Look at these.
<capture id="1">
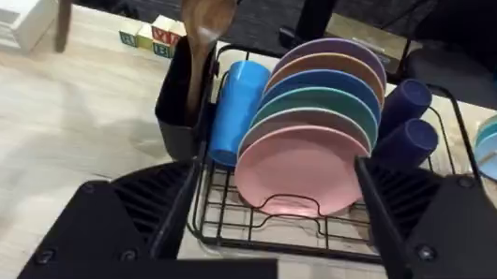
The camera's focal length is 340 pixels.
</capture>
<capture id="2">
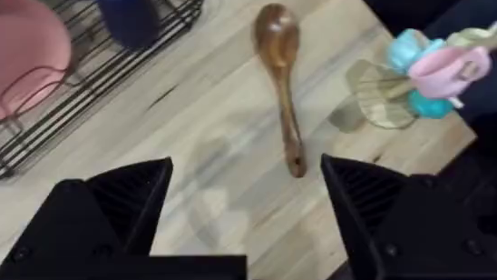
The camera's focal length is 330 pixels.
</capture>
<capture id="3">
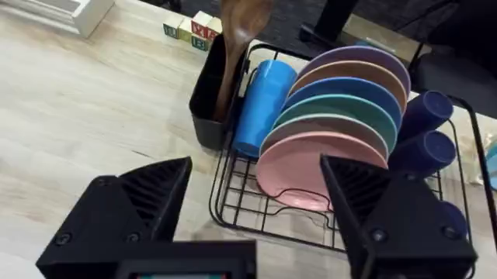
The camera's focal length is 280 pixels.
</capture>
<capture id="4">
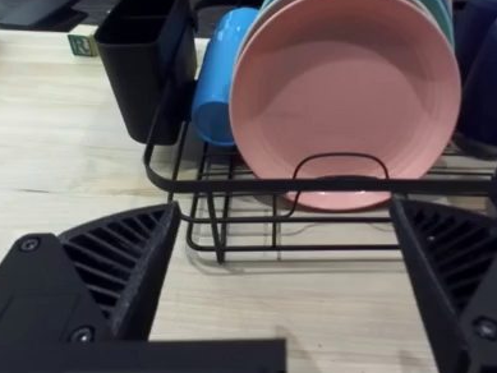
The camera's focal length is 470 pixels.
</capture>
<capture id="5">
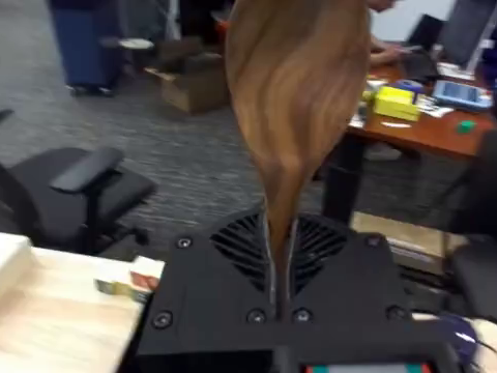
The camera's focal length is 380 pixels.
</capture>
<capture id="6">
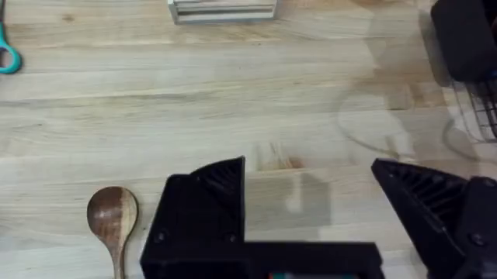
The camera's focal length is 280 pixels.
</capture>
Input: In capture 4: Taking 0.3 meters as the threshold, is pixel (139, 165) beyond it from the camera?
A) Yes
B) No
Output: A)
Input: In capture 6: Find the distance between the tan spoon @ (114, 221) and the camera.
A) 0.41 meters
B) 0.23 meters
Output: A)
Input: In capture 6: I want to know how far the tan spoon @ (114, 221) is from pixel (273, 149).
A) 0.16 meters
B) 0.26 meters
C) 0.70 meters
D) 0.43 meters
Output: B)
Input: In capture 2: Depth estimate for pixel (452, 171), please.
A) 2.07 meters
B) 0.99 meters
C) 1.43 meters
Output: C)
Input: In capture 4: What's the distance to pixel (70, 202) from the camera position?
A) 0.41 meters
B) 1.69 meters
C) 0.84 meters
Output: A)
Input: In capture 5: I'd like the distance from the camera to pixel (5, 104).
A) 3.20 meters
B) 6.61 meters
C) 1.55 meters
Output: A)
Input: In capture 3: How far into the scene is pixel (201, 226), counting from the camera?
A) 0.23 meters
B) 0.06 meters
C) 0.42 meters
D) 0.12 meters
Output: C)
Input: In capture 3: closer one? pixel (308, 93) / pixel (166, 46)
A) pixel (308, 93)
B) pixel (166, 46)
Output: A)
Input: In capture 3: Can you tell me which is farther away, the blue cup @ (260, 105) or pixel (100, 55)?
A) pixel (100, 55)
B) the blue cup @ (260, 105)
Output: A)
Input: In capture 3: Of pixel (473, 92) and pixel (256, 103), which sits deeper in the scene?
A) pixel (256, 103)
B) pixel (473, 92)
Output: B)
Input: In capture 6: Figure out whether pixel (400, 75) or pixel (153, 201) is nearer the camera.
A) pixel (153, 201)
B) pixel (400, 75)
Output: A)
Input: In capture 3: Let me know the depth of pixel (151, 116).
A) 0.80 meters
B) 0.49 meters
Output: B)
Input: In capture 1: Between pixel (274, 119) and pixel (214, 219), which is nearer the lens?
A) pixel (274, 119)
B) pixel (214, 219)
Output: A)
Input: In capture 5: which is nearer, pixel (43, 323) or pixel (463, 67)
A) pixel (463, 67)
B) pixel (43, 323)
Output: B)
